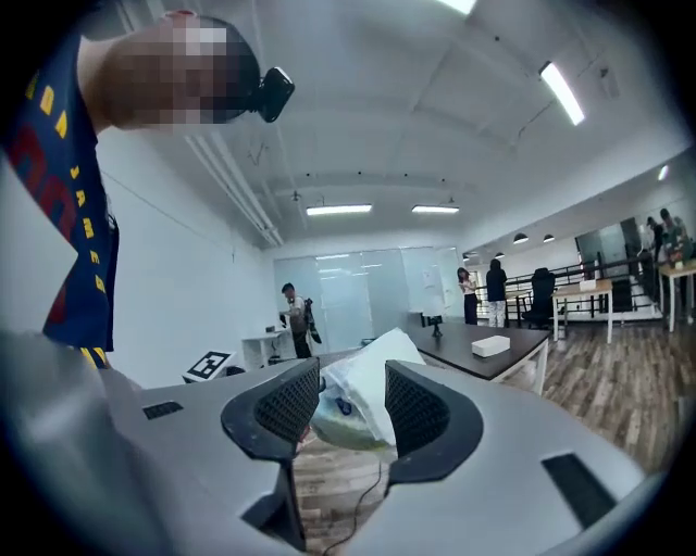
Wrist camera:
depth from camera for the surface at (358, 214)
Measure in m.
approx. 4.12 m

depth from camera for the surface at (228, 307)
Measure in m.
approx. 2.00 m

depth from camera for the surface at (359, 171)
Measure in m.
approx. 2.95 m

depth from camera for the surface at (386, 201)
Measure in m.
approx. 3.90 m

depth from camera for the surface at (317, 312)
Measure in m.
approx. 3.65 m

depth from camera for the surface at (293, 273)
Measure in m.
approx. 3.69 m

